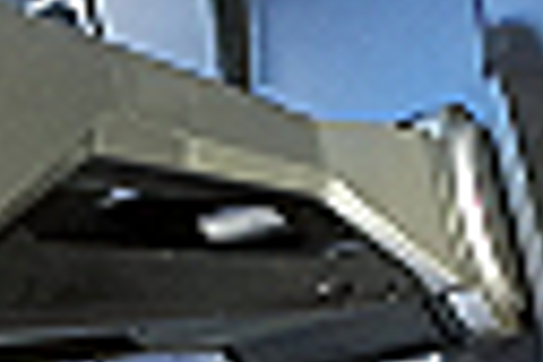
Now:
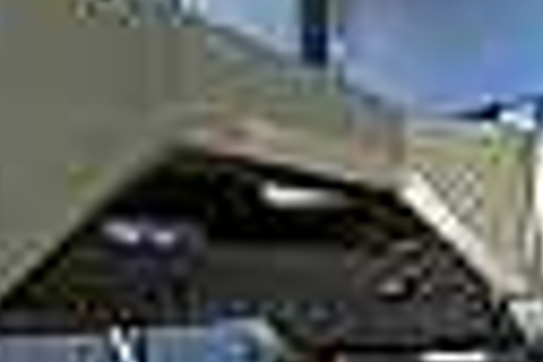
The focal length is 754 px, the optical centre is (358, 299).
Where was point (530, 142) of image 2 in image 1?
[445, 145]
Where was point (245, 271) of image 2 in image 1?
[171, 272]
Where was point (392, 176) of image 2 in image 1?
[311, 182]
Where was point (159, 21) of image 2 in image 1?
[56, 42]
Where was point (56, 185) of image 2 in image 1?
out of view
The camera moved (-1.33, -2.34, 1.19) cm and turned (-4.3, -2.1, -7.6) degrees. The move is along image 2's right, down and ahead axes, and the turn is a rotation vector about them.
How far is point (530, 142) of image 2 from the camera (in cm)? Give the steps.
Same point in image 1: (445, 145)
Lens distortion: small
Corrected for the turn = (445, 145) rotated by (4.3, 2.1, 7.6) degrees = (499, 99)
Shift in y = 99 − 142 = -43 px
Pixels from centre = 99 − 299 = -200 px
Depth = (focal length × move down − pixels from centre × move ahead) ÷ shift = (754 × (-2.34) − (-200) × 1.19) ÷ (-43) = (-1764.36 − (-238)) ÷ (-43) = -1526.36 ÷ (-43) = 35.5 cm
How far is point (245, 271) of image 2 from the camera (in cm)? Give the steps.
Same point in image 1: (171, 272)
Lens distortion: small
Corrected for the turn = (171, 272) rotated by (4.3, 2.1, 7.6) degrees = (208, 193)
Shift in y = 193 − 271 = -78 px
Pixels from centre = 193 − 299 = -106 px
Depth = (focal length × move down − pixels from centre × move ahead) ÷ shift = (754 × (-2.34) − (-106) × 1.19) ÷ (-78) = (-1764.36 − (-126.14)) ÷ (-78) = -1638.22 ÷ (-78) = 21.0 cm
